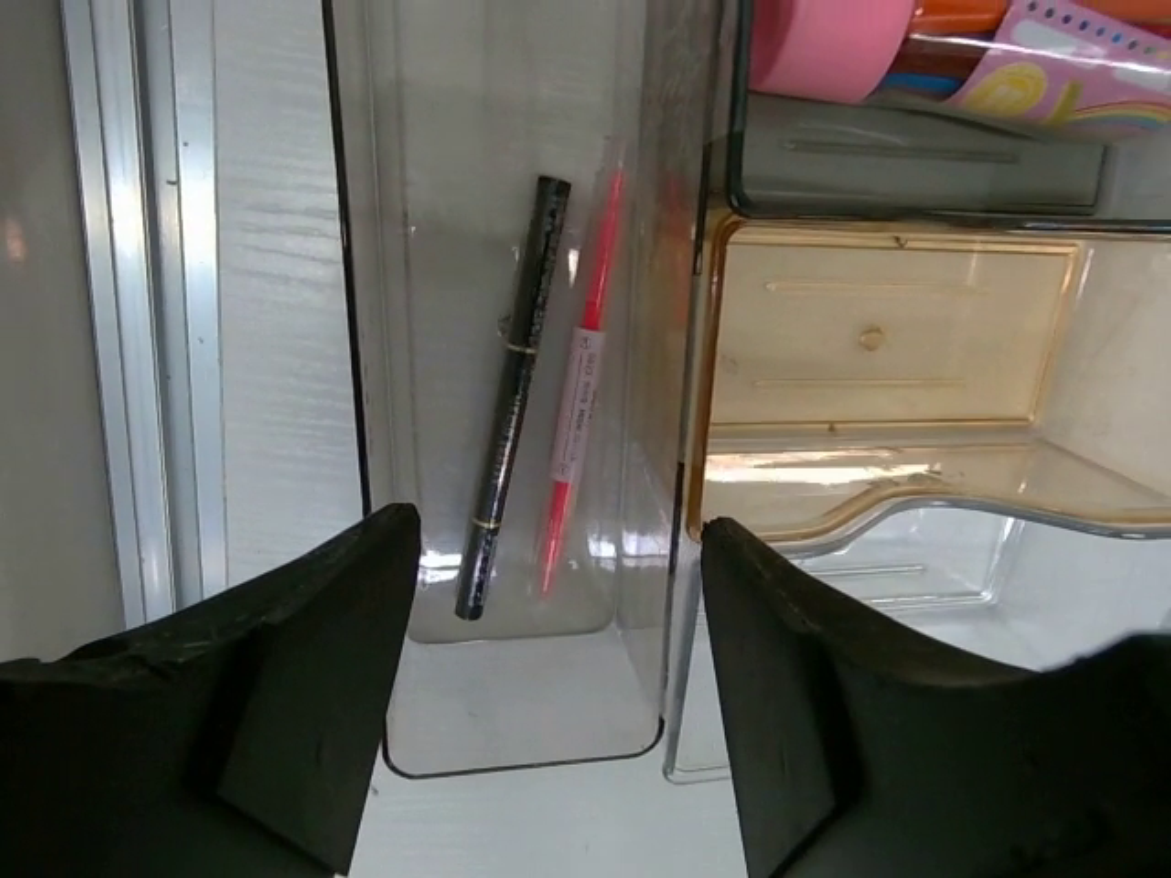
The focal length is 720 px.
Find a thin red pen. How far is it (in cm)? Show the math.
Position in the image: (582, 374)
Edge pixels: (544, 595), (619, 163)
Size in pixels = √((619 - 544)² + (595 - 163)²) = 438 px
Physical size ≈ 14.3 cm
Depth = focal length · physical size / size in pixels = 720 · 14.3 / 438 = 23.5 cm
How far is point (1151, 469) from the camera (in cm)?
21.9
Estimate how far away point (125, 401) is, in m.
0.213
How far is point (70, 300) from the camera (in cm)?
20.0
